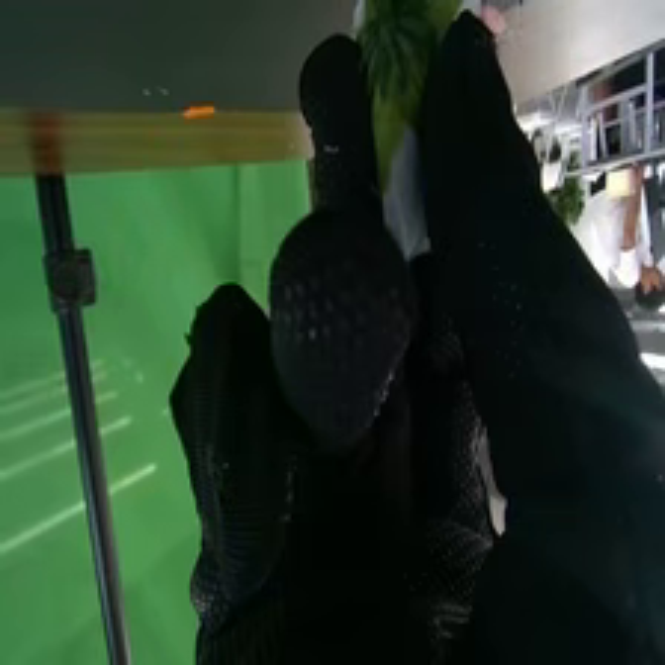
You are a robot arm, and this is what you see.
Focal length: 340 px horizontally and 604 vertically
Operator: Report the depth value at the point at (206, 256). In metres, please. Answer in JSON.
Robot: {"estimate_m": 1.162}
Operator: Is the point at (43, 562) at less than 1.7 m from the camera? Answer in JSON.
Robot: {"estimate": true}
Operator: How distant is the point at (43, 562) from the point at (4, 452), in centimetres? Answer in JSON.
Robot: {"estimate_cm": 19.8}
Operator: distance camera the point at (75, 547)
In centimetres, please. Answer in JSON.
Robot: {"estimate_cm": 97.1}
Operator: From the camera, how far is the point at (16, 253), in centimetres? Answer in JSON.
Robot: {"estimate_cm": 87.0}
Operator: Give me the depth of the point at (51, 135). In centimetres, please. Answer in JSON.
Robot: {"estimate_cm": 22.7}
